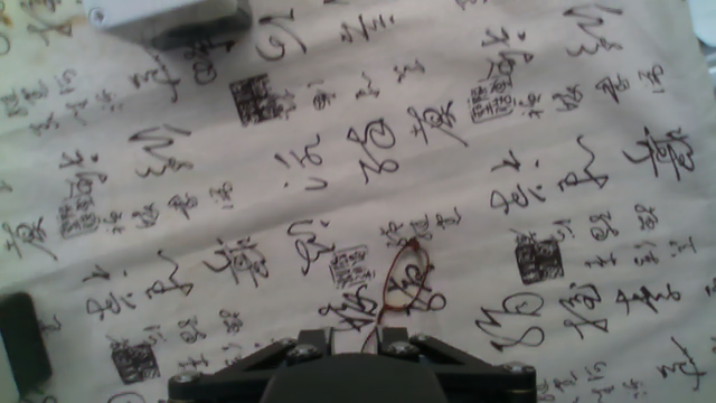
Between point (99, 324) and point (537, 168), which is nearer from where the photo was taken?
point (537, 168)

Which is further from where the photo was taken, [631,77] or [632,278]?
[632,278]

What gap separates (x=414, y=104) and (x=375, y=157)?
0.150 ft

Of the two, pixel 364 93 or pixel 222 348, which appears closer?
pixel 364 93

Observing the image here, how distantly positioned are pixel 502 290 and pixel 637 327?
3.98 inches

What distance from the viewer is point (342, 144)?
35.9 centimetres

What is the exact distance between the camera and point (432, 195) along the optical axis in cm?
36.1

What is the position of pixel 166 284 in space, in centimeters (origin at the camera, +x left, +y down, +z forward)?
(14.5, 6.5, 37.7)

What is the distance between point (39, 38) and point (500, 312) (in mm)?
381

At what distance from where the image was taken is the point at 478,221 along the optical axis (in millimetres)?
363

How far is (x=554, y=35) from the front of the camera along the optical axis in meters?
0.340

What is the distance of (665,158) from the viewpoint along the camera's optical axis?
353 millimetres

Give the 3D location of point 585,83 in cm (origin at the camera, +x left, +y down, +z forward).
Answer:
(-15.2, -7.7, 34.4)

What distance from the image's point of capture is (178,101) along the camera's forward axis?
35.7 cm

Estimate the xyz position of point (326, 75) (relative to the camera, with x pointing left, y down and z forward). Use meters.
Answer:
(0.024, -0.084, 0.352)

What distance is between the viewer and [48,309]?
0.382 metres

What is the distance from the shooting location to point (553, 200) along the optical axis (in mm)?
360

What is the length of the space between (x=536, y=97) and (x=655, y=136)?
85 millimetres

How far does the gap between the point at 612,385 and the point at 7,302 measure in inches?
17.51

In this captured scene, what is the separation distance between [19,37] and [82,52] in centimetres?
4.6

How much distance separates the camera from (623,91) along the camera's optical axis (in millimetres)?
344
